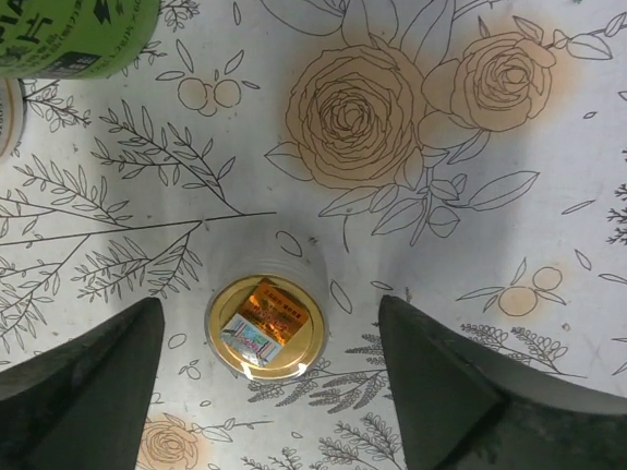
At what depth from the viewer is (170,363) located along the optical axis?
0.548 feet

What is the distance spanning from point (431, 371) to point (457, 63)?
0.276 ft

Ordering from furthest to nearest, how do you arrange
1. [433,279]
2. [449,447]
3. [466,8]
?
[433,279]
[466,8]
[449,447]

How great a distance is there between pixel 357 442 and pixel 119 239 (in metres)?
0.11

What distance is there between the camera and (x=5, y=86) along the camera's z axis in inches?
5.18

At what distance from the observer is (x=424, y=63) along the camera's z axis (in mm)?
135

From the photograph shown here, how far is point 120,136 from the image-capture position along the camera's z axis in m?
0.14

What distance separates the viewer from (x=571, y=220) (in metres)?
0.15

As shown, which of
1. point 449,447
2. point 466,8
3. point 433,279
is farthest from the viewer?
point 433,279

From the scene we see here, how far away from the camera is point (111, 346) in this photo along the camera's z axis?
10.2cm

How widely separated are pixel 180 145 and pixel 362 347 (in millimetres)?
89

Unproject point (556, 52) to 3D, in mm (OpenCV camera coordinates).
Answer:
(65, -49, 134)

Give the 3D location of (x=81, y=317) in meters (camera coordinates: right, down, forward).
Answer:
(-0.084, 0.030, 0.163)

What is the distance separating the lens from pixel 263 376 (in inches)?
5.93

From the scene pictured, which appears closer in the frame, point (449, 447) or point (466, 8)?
point (449, 447)

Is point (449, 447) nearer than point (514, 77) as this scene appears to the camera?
Yes

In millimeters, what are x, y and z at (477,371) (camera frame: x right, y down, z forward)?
(30, 25, 89)

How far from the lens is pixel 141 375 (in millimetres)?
123

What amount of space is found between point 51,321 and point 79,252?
3.1cm

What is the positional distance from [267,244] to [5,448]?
0.10m

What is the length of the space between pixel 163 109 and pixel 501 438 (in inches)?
4.82

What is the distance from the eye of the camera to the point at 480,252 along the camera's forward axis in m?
0.15

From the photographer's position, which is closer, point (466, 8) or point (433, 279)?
point (466, 8)
